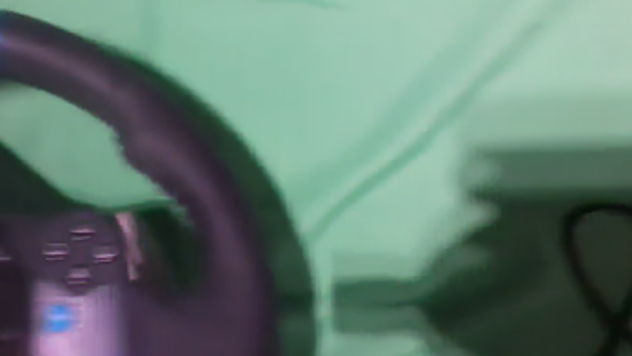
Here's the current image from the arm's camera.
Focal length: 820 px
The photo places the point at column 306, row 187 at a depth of forty-six centimetres.
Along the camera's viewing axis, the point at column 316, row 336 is forty-seven centimetres out.
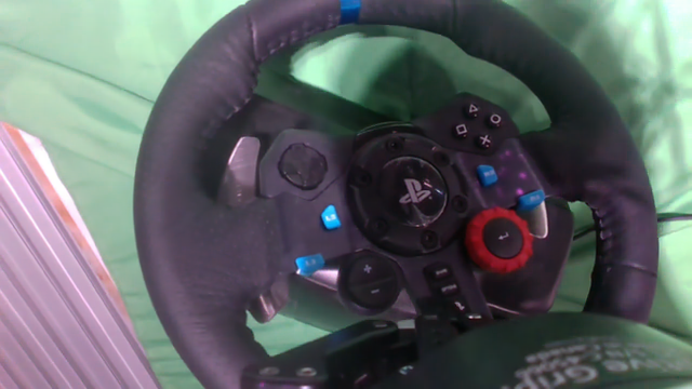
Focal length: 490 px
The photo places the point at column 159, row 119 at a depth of twenty-four centimetres.
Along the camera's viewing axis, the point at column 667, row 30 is thirty-seven centimetres out.
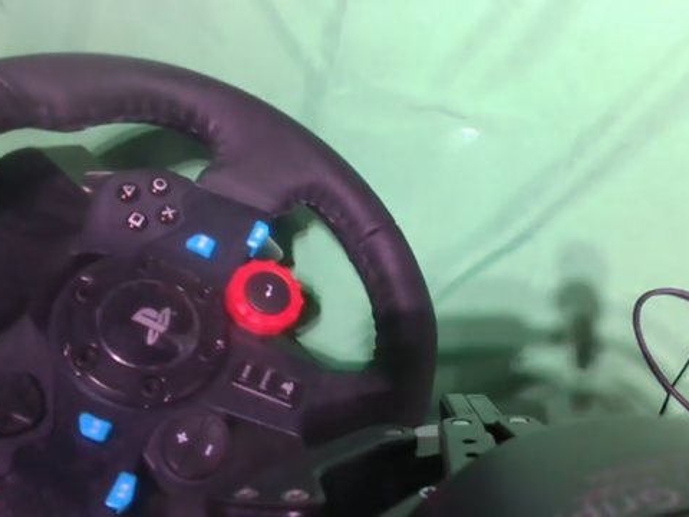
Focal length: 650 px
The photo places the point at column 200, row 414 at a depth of twenty-seven centimetres.
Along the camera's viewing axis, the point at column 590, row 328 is forty-one centimetres out.
